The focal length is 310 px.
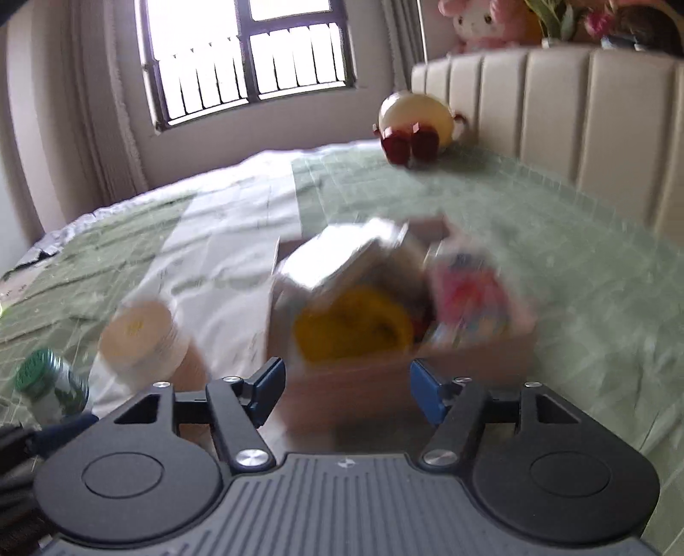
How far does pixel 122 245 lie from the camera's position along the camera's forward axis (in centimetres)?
63.8

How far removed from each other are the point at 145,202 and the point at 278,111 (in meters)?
1.215

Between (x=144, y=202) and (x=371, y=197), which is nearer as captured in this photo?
(x=371, y=197)

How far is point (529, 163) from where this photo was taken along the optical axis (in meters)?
0.589

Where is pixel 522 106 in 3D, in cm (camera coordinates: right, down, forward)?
(39.0, -41.1, 55.6)

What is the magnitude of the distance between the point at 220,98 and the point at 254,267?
1.949 m

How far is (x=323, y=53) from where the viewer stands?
5.552 feet

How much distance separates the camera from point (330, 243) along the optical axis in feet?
0.860

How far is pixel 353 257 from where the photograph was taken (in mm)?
237

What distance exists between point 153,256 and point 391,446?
0.570 meters

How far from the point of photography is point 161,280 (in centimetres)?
45.8

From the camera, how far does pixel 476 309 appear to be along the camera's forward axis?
23.9cm

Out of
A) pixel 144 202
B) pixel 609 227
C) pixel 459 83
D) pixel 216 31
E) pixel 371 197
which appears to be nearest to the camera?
pixel 609 227

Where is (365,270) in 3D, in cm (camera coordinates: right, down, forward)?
(1.3, -1.5, 24.4)

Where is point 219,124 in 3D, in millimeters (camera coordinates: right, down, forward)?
(-853, -1089, 1787)

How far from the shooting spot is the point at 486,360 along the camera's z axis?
209 millimetres

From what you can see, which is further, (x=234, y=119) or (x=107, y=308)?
(x=234, y=119)

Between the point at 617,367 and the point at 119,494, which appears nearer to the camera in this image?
the point at 119,494

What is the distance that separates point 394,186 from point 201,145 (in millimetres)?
1753

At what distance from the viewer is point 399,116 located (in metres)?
0.795

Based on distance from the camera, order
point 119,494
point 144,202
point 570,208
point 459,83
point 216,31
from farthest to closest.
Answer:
point 216,31, point 144,202, point 459,83, point 570,208, point 119,494

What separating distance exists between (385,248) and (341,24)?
2149 mm

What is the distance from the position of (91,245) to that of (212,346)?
0.726 meters
